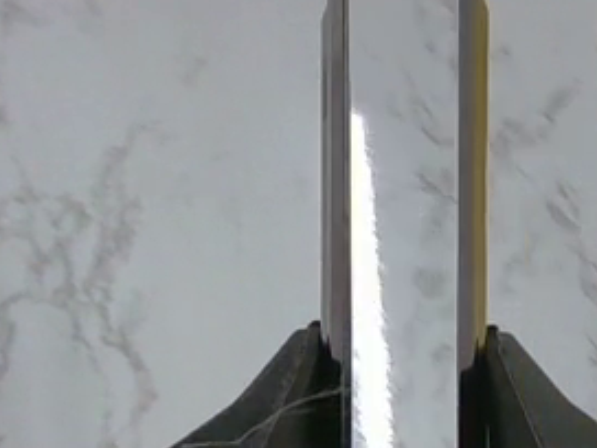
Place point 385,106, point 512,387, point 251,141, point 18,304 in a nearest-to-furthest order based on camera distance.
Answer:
point 512,387 < point 385,106 < point 251,141 < point 18,304

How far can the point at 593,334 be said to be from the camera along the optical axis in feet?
1.060

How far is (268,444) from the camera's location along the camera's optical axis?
0.313ft

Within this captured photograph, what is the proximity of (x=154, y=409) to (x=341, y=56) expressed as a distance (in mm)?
185

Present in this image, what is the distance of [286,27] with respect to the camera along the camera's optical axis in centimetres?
34.4

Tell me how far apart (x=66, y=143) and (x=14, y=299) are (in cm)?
8.3

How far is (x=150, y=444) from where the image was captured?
41.2cm

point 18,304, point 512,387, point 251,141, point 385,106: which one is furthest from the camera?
point 18,304

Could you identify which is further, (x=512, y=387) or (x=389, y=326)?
(x=389, y=326)

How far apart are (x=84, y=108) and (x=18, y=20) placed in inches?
1.86

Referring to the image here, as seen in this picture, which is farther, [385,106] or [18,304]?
[18,304]

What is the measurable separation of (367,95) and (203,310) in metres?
0.122

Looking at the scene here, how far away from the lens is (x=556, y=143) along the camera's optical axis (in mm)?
314

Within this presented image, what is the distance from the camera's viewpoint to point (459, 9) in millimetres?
315

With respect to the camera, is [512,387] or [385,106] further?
[385,106]

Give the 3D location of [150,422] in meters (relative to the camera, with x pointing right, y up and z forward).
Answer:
(-0.067, -0.092, 0.409)

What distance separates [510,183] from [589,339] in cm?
6.9

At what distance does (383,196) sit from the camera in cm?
34.3

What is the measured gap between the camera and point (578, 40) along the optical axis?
0.303 m

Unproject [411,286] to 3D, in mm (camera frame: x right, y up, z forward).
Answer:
(47, -25, 347)

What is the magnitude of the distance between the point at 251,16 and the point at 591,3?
133mm

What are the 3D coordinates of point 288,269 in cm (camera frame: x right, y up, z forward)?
(-0.3, -1.9, 36.6)

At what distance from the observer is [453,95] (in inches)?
12.78
